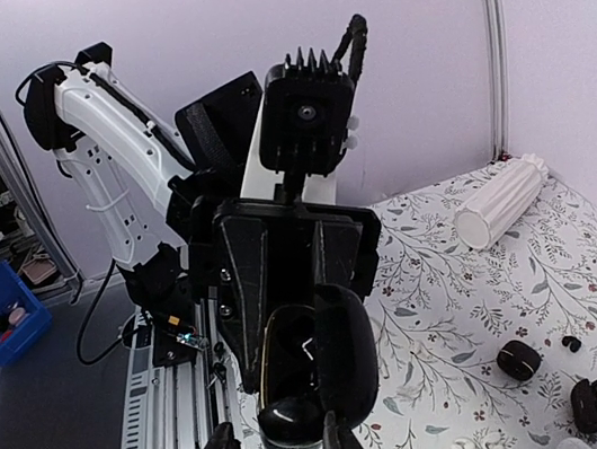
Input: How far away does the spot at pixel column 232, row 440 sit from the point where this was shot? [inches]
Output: 3
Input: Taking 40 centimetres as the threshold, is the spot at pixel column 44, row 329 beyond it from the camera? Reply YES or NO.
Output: YES
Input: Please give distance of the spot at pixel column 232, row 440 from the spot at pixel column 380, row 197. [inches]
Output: 31
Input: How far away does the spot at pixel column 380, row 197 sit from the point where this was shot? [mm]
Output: 839
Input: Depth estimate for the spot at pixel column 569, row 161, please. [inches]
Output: 25
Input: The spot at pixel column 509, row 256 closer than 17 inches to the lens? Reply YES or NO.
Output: NO
